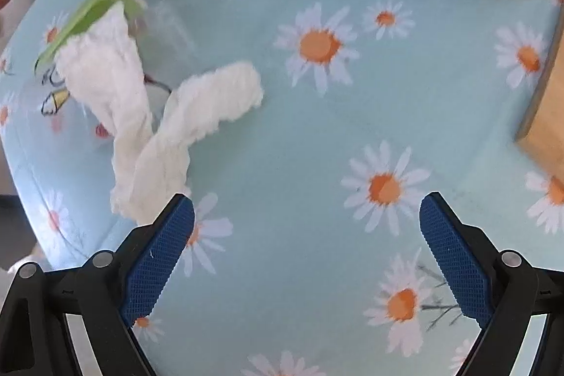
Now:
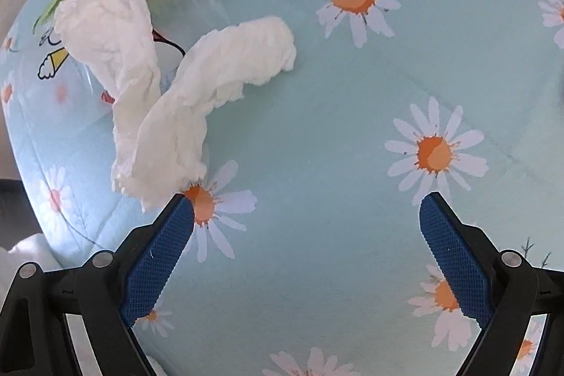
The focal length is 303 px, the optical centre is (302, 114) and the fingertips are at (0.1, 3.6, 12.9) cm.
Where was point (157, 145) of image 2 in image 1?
[150, 175]
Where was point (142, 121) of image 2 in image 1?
[138, 156]
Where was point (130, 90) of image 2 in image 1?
[127, 129]
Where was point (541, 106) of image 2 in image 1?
[490, 143]
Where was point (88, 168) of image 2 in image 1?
[85, 193]
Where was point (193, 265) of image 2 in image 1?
[180, 280]
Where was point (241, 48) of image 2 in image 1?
[218, 91]
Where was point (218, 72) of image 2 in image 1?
[199, 113]
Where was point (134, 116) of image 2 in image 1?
[131, 151]
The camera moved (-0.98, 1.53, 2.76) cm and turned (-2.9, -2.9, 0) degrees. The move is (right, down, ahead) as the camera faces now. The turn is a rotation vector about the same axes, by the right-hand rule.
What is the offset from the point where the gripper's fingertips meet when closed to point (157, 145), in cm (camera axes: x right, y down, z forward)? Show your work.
Match in image 1: (150, 175)
Lens distortion: too large to triangulate
Depth ≈ 13.2 cm
Right of the camera ≈ -6.9 cm
Down from the camera ≈ 1.4 cm
From the fingertips = (right, down, depth) - fingertips = (-6.9, 1.4, 13.2) - (0.1, 3.6, 12.9) = (-7.0, -2.2, 0.3) cm
Between the fingers? no
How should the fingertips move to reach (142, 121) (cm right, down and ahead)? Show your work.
Match in image 1: (138, 156)
Lens distortion: too large to triangulate
Depth ≈ 12.5 cm
Right of the camera ≈ -7.4 cm
Down from the camera ≈ 0.3 cm
From the fingertips = (right, down, depth) - fingertips = (-7.4, 0.3, 12.5) - (0.1, 3.6, 12.9) = (-7.5, -3.3, -0.4) cm
Between the fingers? no
